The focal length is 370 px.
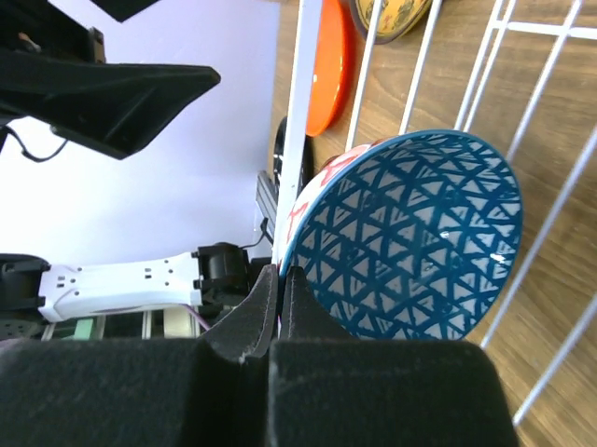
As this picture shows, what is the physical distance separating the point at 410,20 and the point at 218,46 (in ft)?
1.571

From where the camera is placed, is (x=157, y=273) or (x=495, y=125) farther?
(x=157, y=273)

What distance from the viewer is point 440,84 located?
24.4 cm

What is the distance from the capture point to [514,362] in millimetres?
200

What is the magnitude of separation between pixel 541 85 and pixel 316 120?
0.279 meters

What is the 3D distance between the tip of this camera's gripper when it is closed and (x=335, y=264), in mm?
44

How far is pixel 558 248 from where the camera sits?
6.83 inches

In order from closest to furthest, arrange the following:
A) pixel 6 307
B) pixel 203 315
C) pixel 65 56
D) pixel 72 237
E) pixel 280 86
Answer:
pixel 65 56 → pixel 6 307 → pixel 203 315 → pixel 280 86 → pixel 72 237

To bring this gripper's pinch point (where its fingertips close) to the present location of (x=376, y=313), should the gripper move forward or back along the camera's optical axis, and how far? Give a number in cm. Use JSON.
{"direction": "forward", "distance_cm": 4.7}

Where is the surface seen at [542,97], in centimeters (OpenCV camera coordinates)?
(11.8, -6.3, 17.7)

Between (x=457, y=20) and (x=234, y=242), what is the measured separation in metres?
0.719

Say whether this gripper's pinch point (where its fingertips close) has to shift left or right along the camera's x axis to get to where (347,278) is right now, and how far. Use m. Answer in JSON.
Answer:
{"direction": "right", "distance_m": 0.030}

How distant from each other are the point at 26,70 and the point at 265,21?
553 millimetres

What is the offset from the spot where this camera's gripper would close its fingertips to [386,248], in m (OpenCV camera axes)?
(0.052, -0.007, 0.047)

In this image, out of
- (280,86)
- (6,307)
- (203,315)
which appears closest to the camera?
(6,307)

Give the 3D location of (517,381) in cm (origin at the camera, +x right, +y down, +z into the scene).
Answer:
(11.8, 8.6, 19.8)

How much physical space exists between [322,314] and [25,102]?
0.188 metres

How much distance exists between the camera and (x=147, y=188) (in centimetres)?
74.4

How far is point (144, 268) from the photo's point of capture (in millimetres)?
496

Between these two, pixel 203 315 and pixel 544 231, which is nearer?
pixel 544 231

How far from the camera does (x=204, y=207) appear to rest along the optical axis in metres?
0.806

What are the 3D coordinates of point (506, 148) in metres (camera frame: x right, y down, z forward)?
(0.112, -0.042, 0.198)

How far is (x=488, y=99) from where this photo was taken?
208 millimetres

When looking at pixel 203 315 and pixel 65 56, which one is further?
pixel 203 315

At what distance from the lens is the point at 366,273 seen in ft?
0.642

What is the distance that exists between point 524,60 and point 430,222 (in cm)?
9.5

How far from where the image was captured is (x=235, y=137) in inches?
29.10
